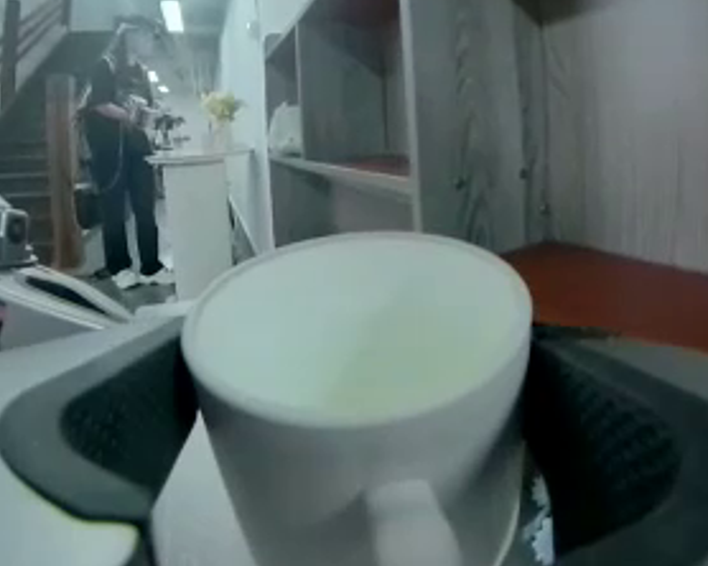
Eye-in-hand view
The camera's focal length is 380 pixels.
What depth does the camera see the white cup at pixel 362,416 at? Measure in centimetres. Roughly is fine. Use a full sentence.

The image puts the white cup at pixel 362,416 at a depth of 6 cm.

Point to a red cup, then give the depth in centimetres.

The camera can't see the red cup from here.

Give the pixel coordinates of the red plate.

I don't see any red plate in this image.

